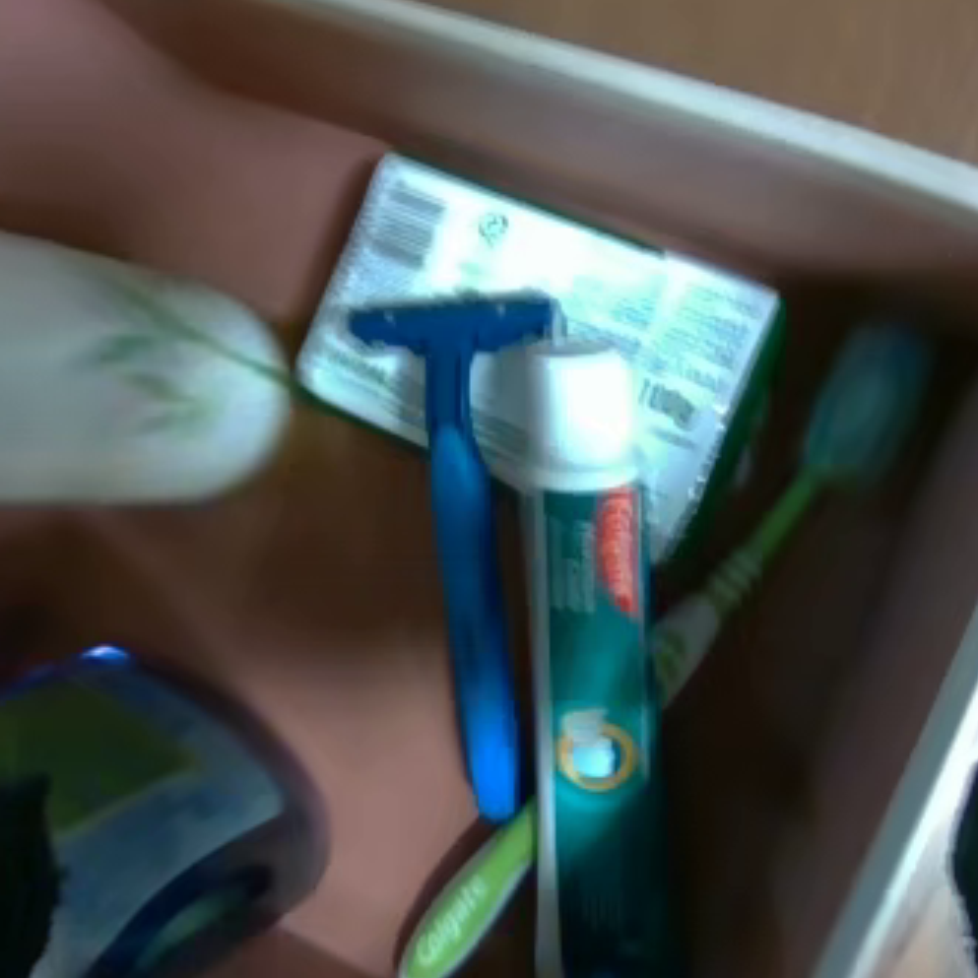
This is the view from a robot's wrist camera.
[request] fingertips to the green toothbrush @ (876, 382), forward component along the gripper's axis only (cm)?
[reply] approx. 11.2 cm
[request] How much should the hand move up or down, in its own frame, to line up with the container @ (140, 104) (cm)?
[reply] up by 5.2 cm
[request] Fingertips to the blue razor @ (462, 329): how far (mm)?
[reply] approx. 114 mm
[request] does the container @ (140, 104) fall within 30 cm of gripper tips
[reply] yes
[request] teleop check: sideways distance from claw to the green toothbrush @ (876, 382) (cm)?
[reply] right by 8.0 cm
